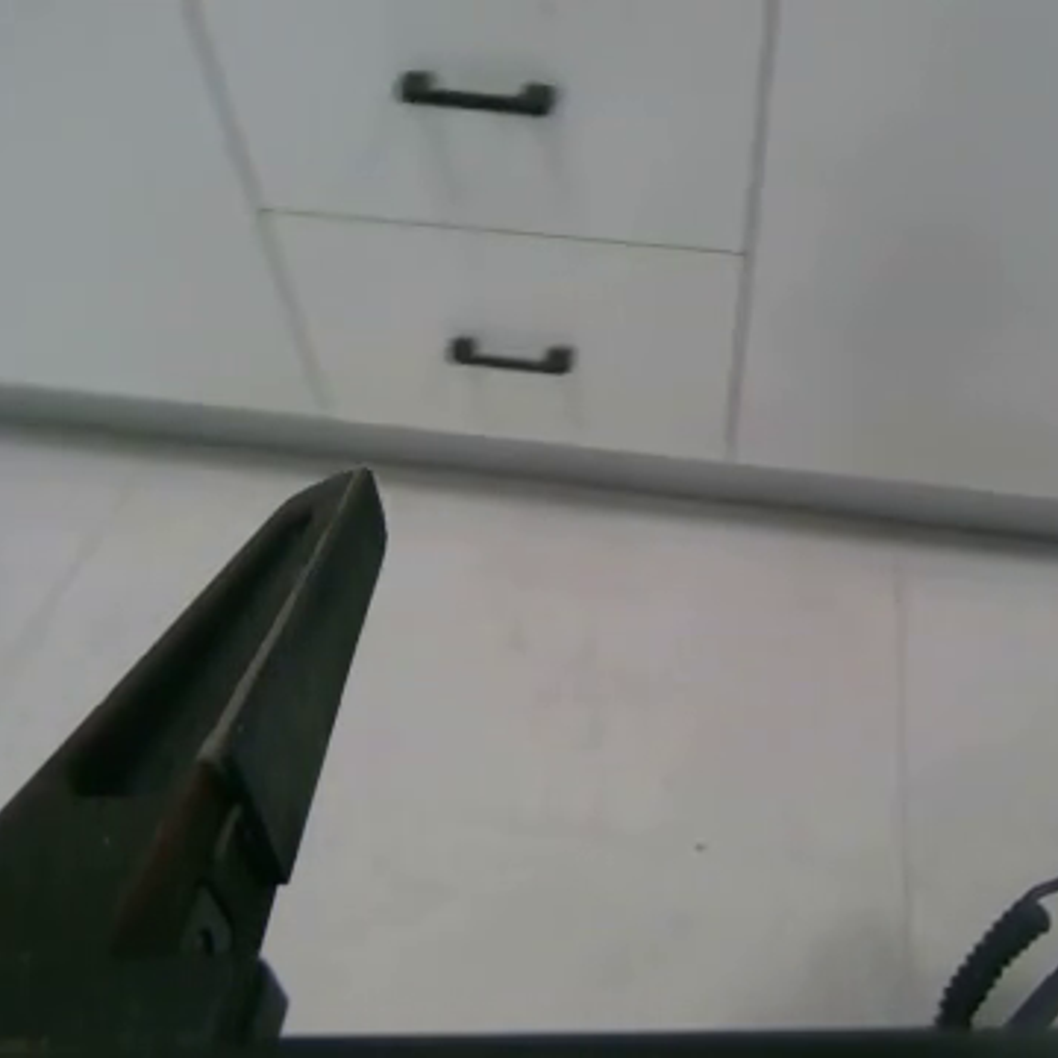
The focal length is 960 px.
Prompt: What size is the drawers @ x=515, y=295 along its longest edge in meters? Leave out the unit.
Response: 0.354

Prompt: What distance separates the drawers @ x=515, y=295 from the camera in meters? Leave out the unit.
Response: 0.754

